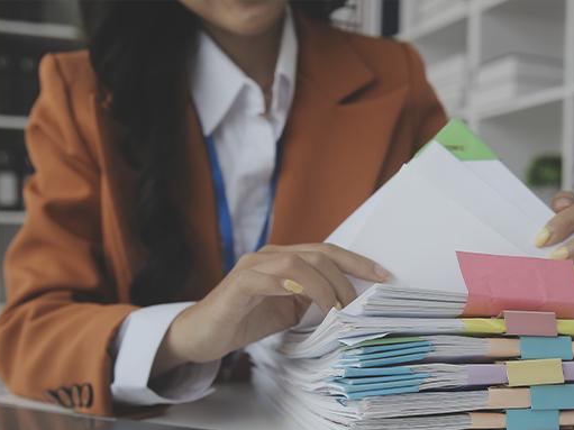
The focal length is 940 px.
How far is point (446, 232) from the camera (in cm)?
62.2
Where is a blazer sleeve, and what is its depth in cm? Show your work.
Pixel: (57, 267)
Opposite edges: (51, 55), (61, 402)
Span in the image = √((61 - 51)² + (402 - 55)²) = 347 px
Real span ≈ 33.4 cm
Distance from the camera = focal length · real span / span in the image = 940 · 33.4 / 347 = 90.5 cm
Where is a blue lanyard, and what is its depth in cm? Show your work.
Pixel: (226, 210)
Opposite edges: (212, 136), (233, 268)
Span in the image = √((233 - 212)² + (268 - 136)²) = 134 px
Real span ≈ 14.7 cm
Distance from the camera = focal length · real span / span in the image = 940 · 14.7 / 134 = 103.1 cm
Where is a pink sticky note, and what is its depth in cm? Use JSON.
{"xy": [519, 285], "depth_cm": 59.1}
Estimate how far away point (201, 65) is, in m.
1.053
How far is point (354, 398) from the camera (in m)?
0.555
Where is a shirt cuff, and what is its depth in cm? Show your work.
Pixel: (143, 356)
Opposite edges: (127, 317), (182, 402)
Span in the image = √((182 - 127)² + (402 - 317)²) = 101 px
Real span ≈ 8.4 cm
Distance from the camera = focal length · real span / span in the image = 940 · 8.4 / 101 = 78.2 cm
